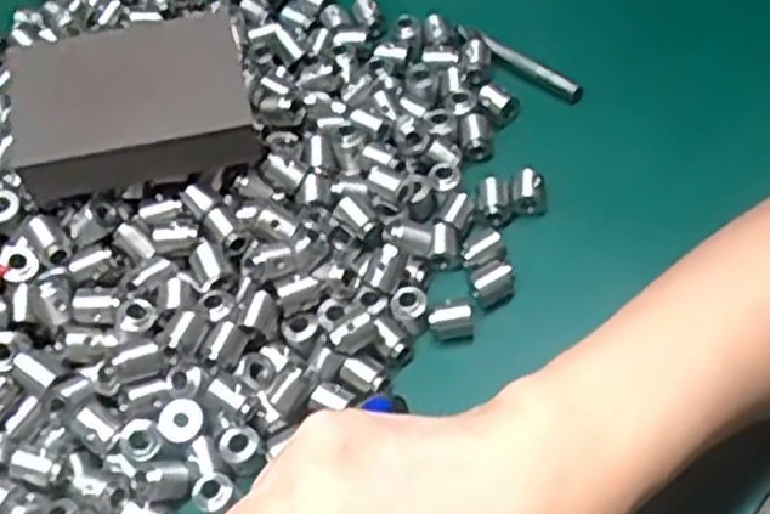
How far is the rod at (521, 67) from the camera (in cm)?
47.5
